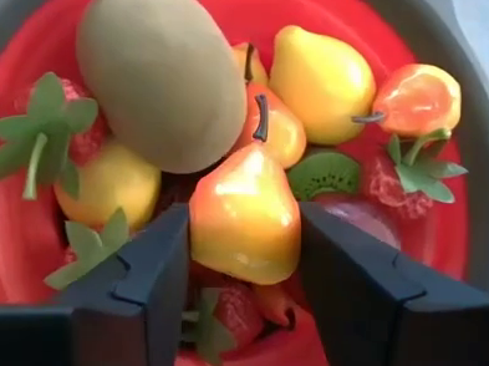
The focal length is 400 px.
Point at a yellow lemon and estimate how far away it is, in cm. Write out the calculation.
Position in the image: (322, 81)
Edge pixels: (269, 73), (370, 105)
Size in pixels = √((370 − 269)² + (105 − 73)²) = 106 px
Physical size ≈ 4.2 cm
Depth = focal length × physical size / size in pixels = 400 × 4.2 / 106 = 15.8 cm
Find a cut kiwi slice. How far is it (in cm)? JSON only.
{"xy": [324, 173], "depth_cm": 16.4}
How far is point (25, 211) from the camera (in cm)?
12.9
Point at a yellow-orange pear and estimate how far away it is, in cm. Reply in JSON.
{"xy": [242, 212], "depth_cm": 9.1}
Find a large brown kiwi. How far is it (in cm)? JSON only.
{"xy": [161, 71], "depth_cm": 12.2}
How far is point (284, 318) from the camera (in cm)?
14.8
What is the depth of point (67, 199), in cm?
13.2
